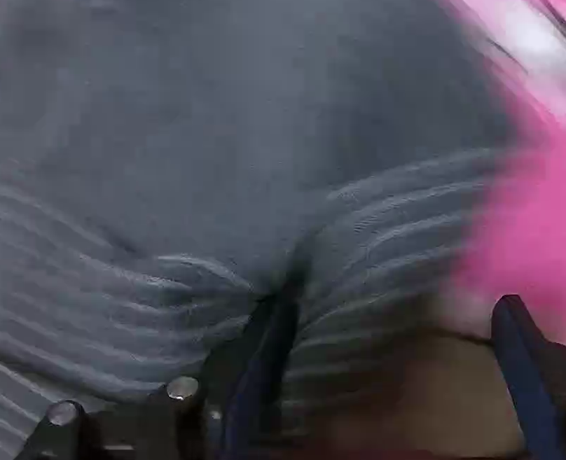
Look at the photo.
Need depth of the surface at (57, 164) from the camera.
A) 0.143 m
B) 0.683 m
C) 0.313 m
A) 0.143 m
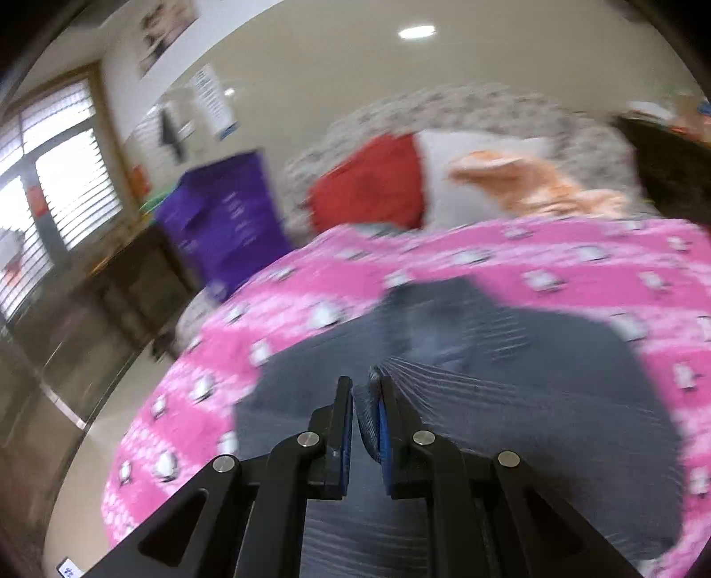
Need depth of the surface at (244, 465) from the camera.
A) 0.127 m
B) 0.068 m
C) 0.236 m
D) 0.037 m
B) 0.068 m
